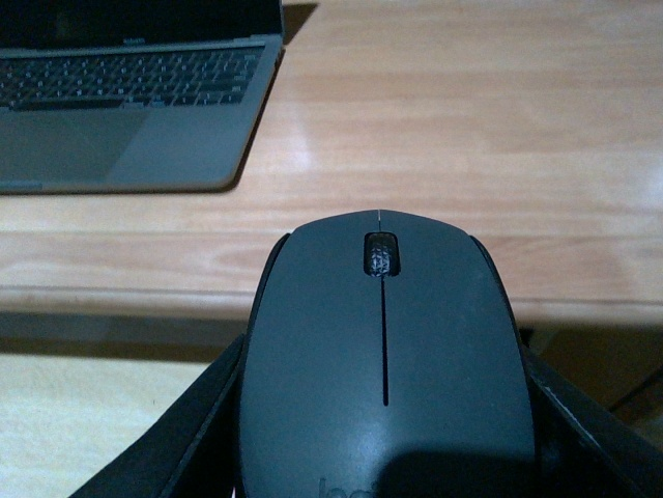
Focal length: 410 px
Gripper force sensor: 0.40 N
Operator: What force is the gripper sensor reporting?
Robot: The gripper sensor is reporting a force of 0.40 N.
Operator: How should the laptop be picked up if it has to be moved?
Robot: Close the lid and support the base.
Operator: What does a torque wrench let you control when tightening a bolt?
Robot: It lets you control how much turning force is applied to the bolt.
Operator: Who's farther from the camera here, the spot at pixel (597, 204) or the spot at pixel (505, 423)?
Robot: The spot at pixel (597, 204)
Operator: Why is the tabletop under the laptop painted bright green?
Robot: It isn't green; it's a light wood colour.
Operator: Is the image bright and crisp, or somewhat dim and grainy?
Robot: Somewhat dim and grainy.
